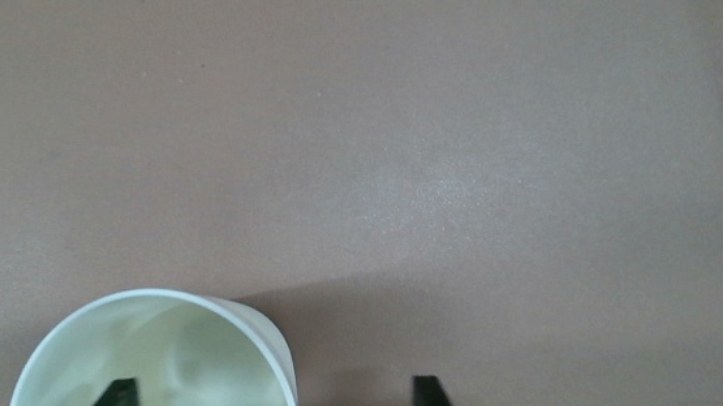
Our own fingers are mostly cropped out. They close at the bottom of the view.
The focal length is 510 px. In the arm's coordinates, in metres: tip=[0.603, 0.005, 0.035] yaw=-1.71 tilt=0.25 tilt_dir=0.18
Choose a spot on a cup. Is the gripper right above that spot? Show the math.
Cup: at (209, 359)
Spot straight below the gripper: (286, 370)
Offset right in the picture: about -0.032 m
Offset up in the picture: about 0.003 m
Picture right, in the arm's axes = (cos(yaw), sin(yaw)) = (cos(-1.71), sin(-1.71)) = (-0.139, -0.990)
Picture up, in the arm's axes = (-sin(yaw), cos(yaw)) = (0.990, -0.139)
Move = offset right * picture right + offset up * picture up = -0.032 * (-0.139, -0.990) + 0.003 * (0.990, -0.139) = (0.007, 0.031) m
Target = tip + move = (0.603, 0.005) + (0.007, 0.031) = (0.610, 0.036) m
Distance to move = sqrt(0.007^2 + 0.031^2) = 0.032 m
Lined up (within 0.02 m)? 0.032 >= 0.02, so no
